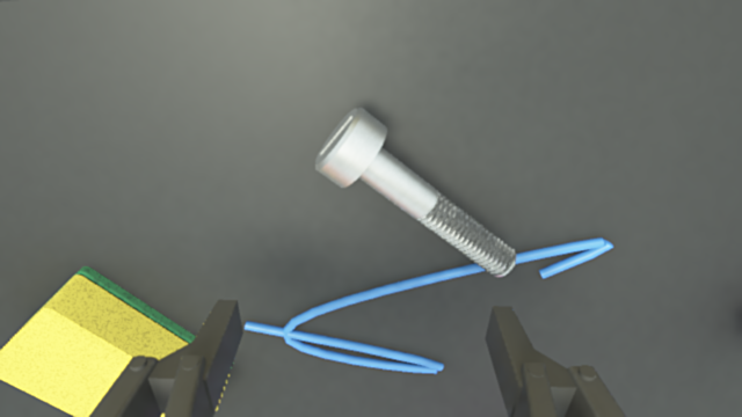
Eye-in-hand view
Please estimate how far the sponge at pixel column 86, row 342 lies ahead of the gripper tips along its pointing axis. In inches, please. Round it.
1
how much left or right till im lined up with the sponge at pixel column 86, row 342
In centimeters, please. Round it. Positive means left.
13
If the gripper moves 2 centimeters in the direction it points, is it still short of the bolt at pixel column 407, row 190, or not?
Yes
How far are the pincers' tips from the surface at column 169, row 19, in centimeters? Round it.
13
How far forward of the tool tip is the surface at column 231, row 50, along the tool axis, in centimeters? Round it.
6
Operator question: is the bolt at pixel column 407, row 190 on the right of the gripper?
Yes
